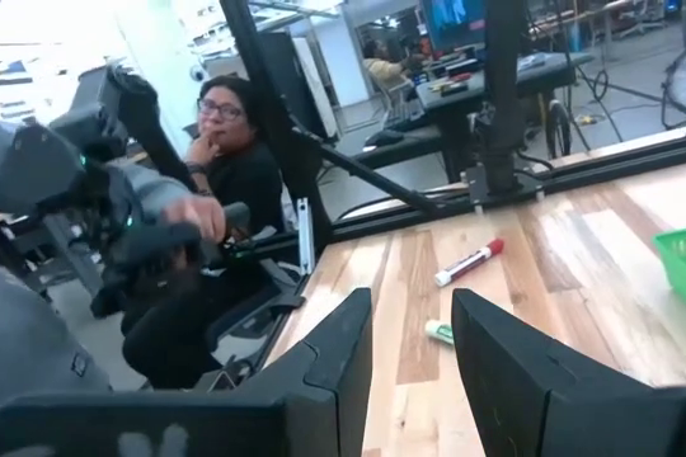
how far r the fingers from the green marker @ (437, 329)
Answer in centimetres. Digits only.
37.6
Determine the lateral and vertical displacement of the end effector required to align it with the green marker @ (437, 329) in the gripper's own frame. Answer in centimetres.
right: 6.3; down: 21.3
